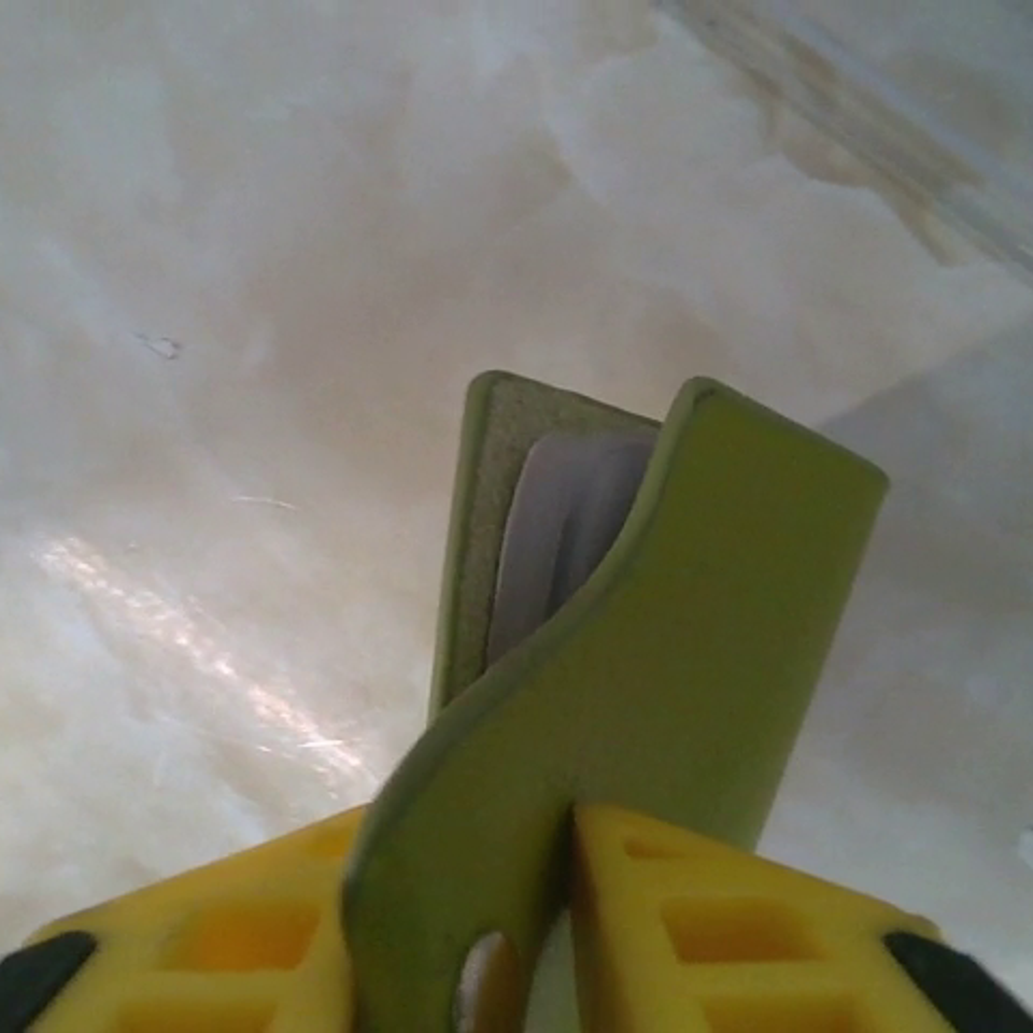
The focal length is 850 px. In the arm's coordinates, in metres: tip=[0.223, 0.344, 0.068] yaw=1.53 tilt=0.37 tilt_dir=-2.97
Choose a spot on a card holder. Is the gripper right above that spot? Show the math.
Card holder: pixel (702, 646)
Spot straight below the gripper: (492, 845)
Offset right in the picture ≈ 0.024 m
Offset up in the picture ≈ 0.020 m
Picture right, in the arm's axes = (cos(yaw), sin(yaw)) = (cos(1.53), sin(1.53)) = (0.041, 0.999)
Picture up, in the arm's axes = (-sin(yaw), cos(yaw)) = (-0.999, 0.041)
Move = offset right × picture right + offset up × picture up = 0.024 × (0.041, 0.999) + 0.020 × (-0.999, 0.041) = (-0.019, 0.025) m
Target = tip + move = (0.223, 0.344) + (-0.019, 0.025) = (0.204, 0.369) m
Distance to move = √((-0.019)² + 0.025²) = 0.031 m
Lined up (within 0.02 m)? 0.031 ≥ 0.02, so no
